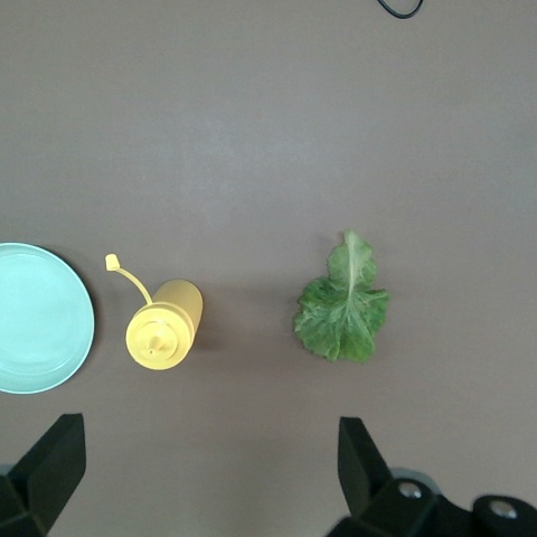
If the picture were mirrored vertically, on which side of the yellow squeeze bottle near (163, 327) would the green lettuce leaf near (339, 318) show up, right or left?
[1] right [2] left
1
Project the centers of the green lettuce leaf near (339, 318) and the yellow squeeze bottle near (163, 327) onto the image's horizontal axis. Which end of the resulting interval, left or right, comes from the yellow squeeze bottle near (163, 327)?
[1] right [2] left
2
Measured horizontally, which side edge of the photo is a shorter distance from the mint-green plate near (16, 307): right or left?
[1] right [2] left
2
